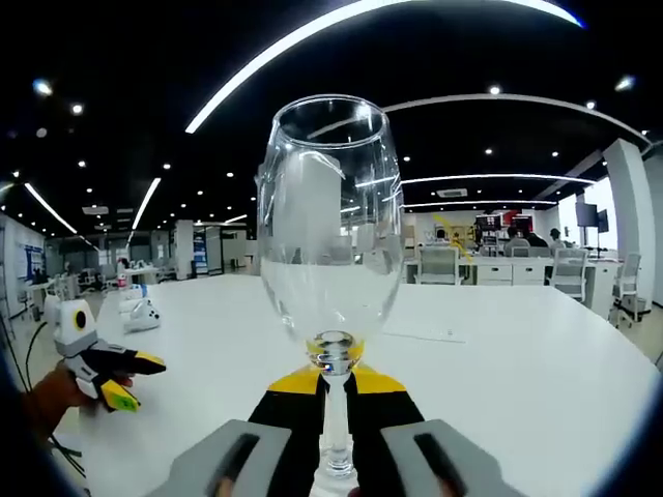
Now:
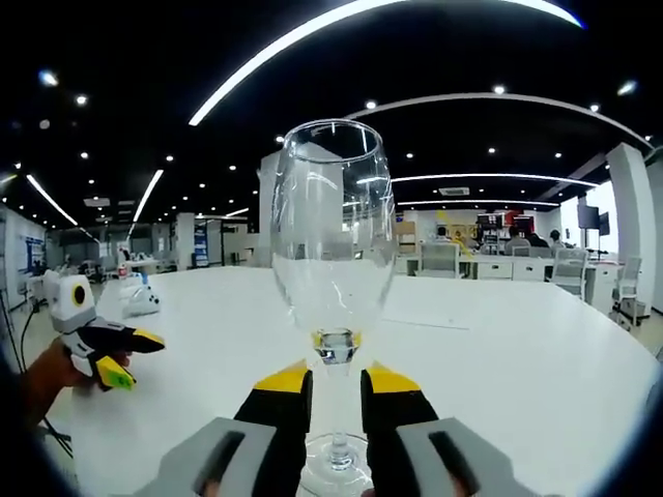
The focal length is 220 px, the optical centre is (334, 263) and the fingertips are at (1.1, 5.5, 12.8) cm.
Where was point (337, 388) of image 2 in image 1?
[336, 400]
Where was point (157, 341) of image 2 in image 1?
[159, 363]
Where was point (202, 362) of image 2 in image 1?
[203, 381]
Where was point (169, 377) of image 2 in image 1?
[171, 394]
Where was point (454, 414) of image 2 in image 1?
[441, 417]
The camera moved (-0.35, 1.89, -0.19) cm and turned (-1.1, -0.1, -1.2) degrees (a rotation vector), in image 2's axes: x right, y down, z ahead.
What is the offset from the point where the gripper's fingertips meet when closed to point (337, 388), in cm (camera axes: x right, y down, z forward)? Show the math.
In image 1: (336, 400)
Lens distortion: too large to triangulate
Depth by eye ≈ 22.6 cm
Right of the camera ≈ 0.3 cm
Down from the camera ≈ 14.5 cm
From the fingertips = (right, down, depth) - fingertips = (0.3, 14.5, 22.6) - (1.1, 5.5, 12.8) = (-0.8, 9.0, 9.8) cm
Between the fingers? no
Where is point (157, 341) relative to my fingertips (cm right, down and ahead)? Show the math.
In image 1: (159, 363)
Lens distortion: too large to triangulate
Depth by eye ≈ 19.6 cm
Right of the camera ≈ -22.0 cm
Down from the camera ≈ 9.7 cm
From the fingertips = (right, down, depth) - fingertips = (-22.0, 9.7, 19.6) - (1.1, 5.5, 12.8) = (-23.1, 4.2, 6.8) cm
Between the fingers? no
